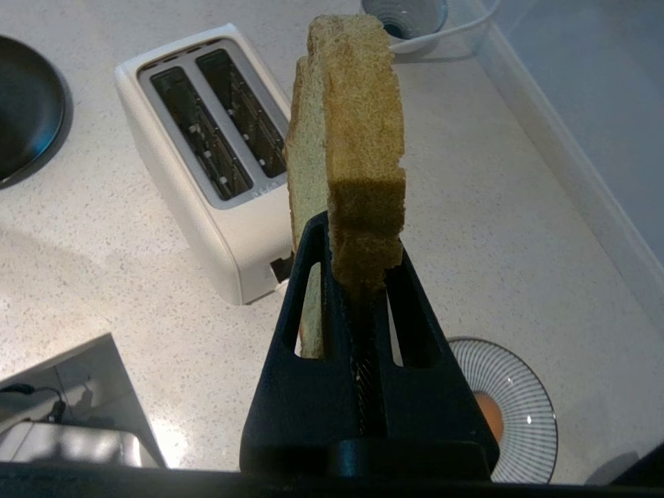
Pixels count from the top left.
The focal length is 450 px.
In camera coordinates, point x=146, y=306 has a depth of 45.6 cm.
The z-distance from the camera to point x=422, y=256 is 54.3 cm.
The Euclidean distance from point x=422, y=256 to point x=609, y=186 measures 26.3 cm.
Comparing how far point x=30, y=46 and point x=609, y=186 are from the camera, the farther is point x=609, y=186.
